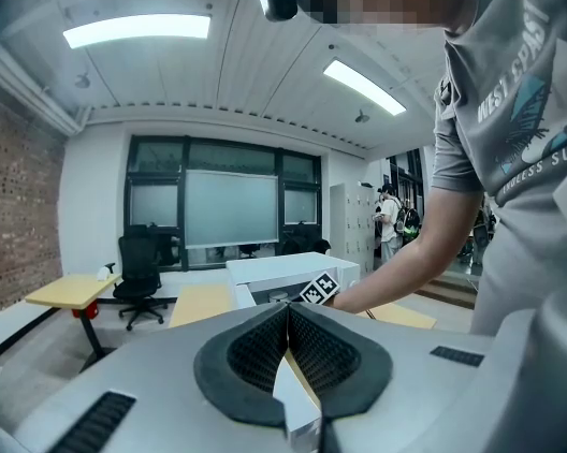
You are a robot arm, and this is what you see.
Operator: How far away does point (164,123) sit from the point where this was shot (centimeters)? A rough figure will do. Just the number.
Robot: 192
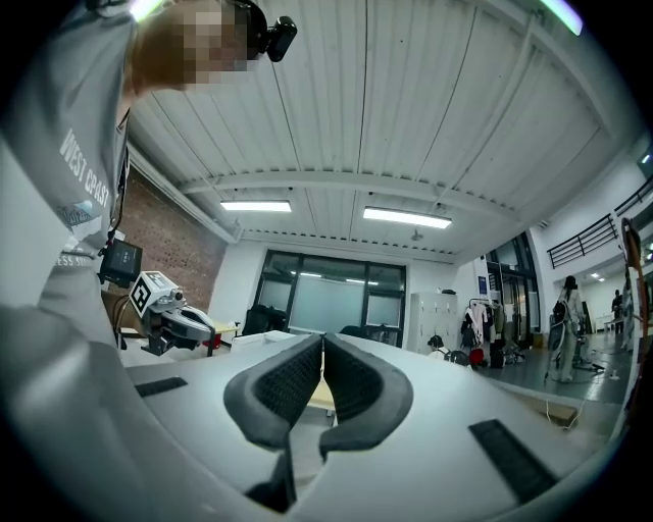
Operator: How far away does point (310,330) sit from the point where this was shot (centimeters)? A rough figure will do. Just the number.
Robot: 346
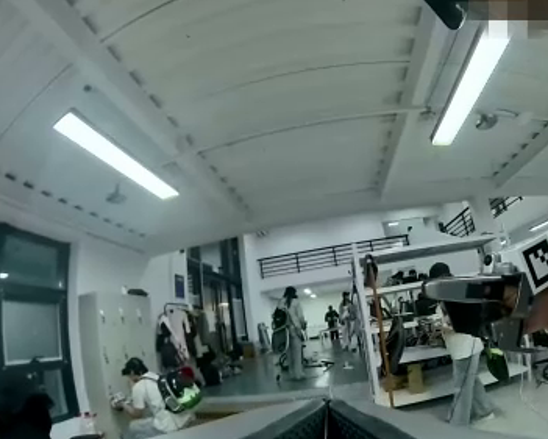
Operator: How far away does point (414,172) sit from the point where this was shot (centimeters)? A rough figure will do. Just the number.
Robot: 289
